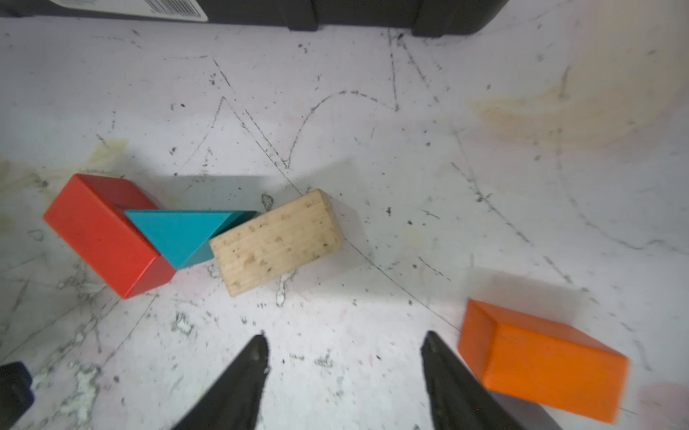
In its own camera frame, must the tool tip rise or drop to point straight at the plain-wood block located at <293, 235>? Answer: up
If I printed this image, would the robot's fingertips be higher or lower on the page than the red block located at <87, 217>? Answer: lower
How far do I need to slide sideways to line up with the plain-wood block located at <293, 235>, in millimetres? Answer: left 24
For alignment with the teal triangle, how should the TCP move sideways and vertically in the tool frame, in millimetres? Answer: left 80, up 26
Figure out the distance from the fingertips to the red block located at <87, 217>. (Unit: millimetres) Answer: 140
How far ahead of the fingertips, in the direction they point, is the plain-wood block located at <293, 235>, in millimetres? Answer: 36
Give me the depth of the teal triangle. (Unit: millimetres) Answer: 119
